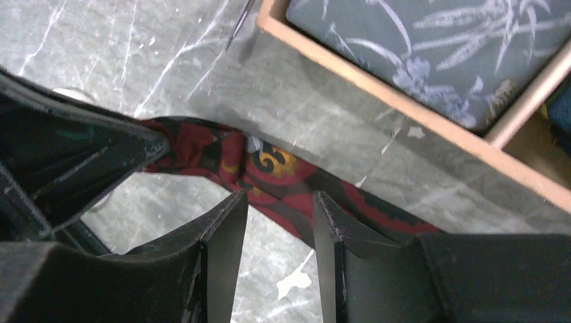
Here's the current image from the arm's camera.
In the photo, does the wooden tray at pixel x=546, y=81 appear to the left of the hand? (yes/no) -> No
